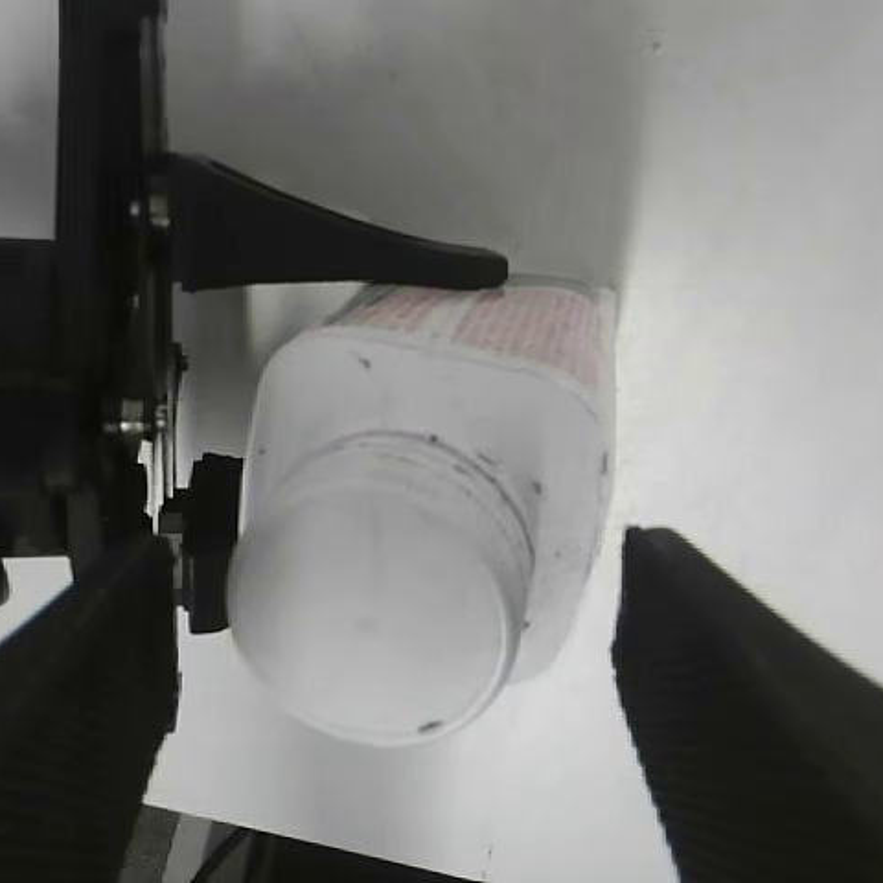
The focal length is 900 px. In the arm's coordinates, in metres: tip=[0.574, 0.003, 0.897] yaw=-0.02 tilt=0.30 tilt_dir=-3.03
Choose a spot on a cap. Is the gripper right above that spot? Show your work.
Cap: pixel (376, 617)
Spot straight below the gripper: (398, 597)
Error right in the image: about 0.001 m
Error up in the image: about 0.008 m (measured parallel to the ground, though from here the point appears below the landing spot)
Image right, in the arm's axes = (cos(yaw), sin(yaw)) = (cos(-0.02), sin(-0.02)) = (1.000, -0.020)
Image up, in the arm's axes = (-sin(yaw), cos(yaw)) = (0.020, 1.000)
Move = error right * image right + error up * image up = 0.001 * (1.000, -0.020) + 0.008 * (0.020, 1.000) = (0.001, 0.008) m
Target = tip + move = (0.574, 0.003) + (0.001, 0.008) = (0.575, 0.011) m
Length of the move = sqrt(0.001^2 + 0.008^2) = 0.008 m
Lined up (within 0.02 m)? 0.008 < 0.02, so yes
